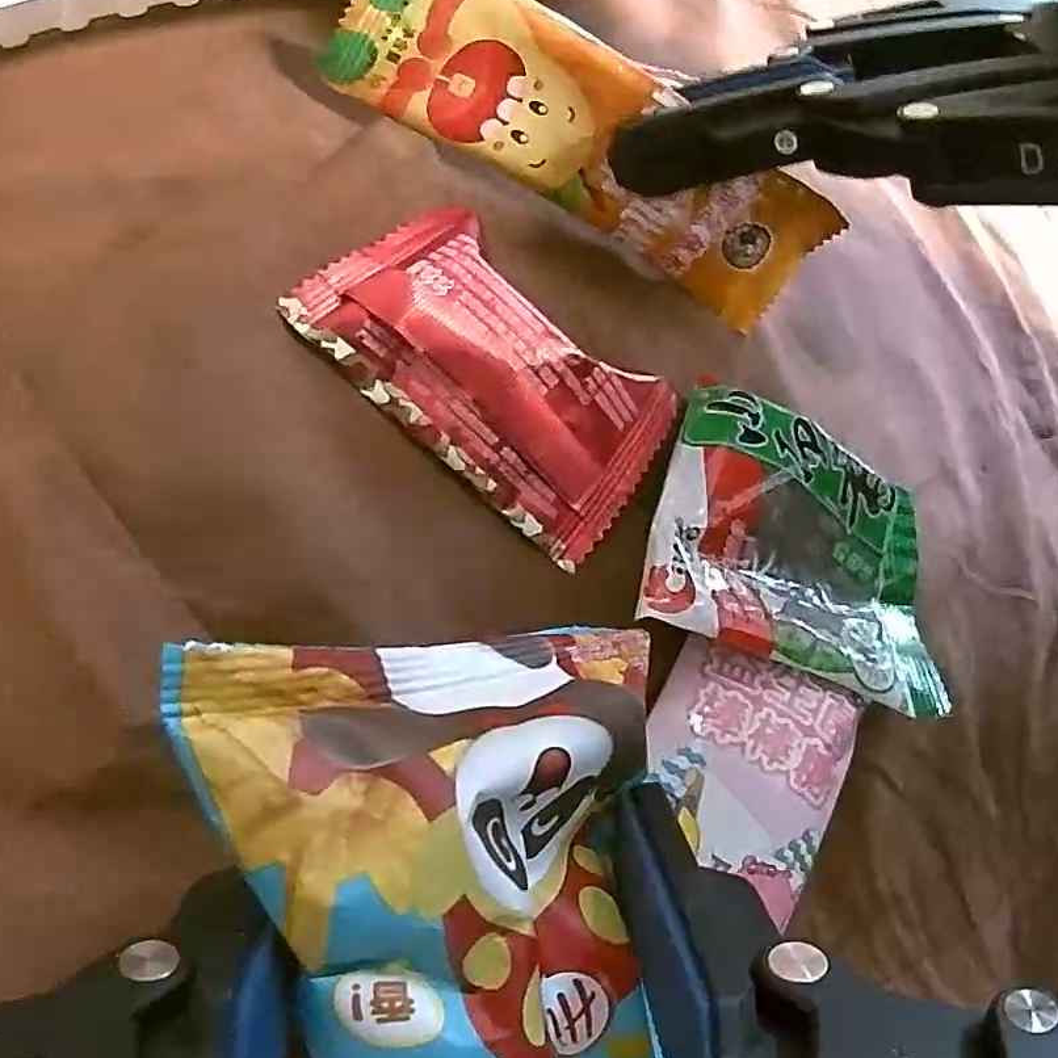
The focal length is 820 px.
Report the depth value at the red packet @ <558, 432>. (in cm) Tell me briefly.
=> From the viewpoint of this photo, the red packet @ <558, 432> is 15.1 cm away.
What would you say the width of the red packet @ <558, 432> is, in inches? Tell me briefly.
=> The real width of the red packet @ <558, 432> is roughly 1.3 in.
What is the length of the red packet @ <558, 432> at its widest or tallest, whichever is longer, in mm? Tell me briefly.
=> Tip to tip, the red packet @ <558, 432> measures about 73 mm.
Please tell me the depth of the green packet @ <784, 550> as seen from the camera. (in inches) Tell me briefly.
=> From where the picture was taken, the green packet @ <784, 550> is about 6.3 in away.
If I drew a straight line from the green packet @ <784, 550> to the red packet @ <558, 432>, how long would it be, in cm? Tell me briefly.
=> From the green packet @ <784, 550> to the red packet @ <558, 432> it is 5.3 cm.
